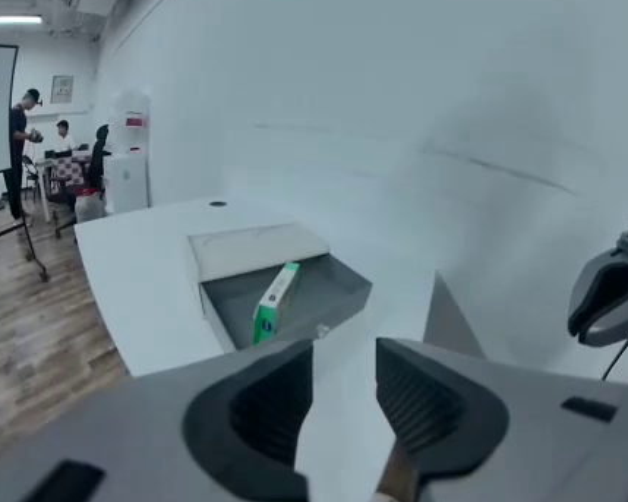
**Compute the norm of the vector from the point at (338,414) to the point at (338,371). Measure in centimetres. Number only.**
5.9

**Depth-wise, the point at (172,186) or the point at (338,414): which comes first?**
point at (338,414)

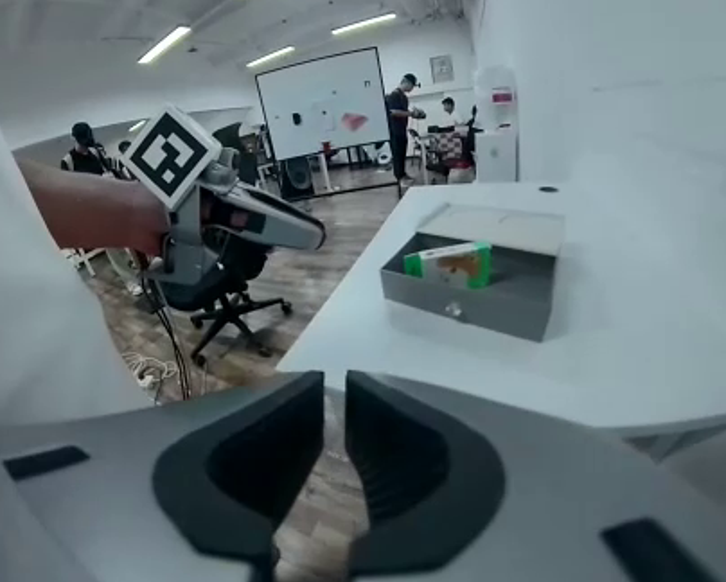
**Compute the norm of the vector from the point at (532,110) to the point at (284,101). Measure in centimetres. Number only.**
204.1

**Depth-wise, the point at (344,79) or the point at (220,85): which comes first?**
point at (344,79)

